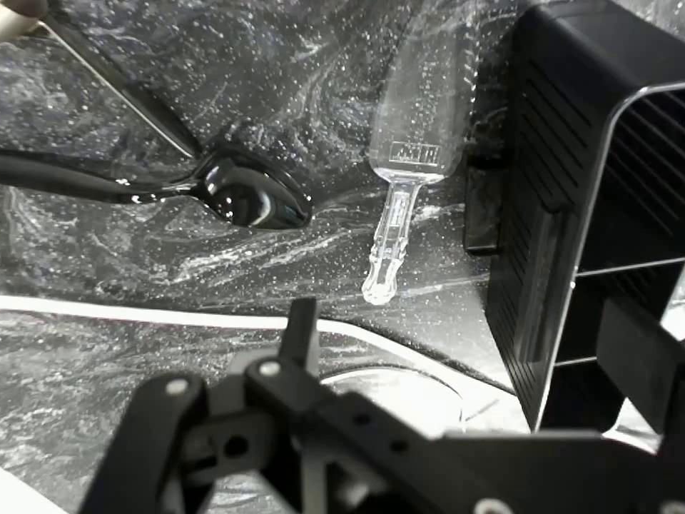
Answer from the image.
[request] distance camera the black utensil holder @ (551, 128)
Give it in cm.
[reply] 25.6 cm
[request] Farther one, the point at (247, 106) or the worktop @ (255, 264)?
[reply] The worktop @ (255, 264)
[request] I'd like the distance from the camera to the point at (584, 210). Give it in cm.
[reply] 22.8 cm
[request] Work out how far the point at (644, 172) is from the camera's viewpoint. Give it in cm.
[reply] 27.0 cm
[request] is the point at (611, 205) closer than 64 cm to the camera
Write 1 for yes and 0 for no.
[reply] 1
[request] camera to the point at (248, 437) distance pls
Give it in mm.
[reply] 113 mm
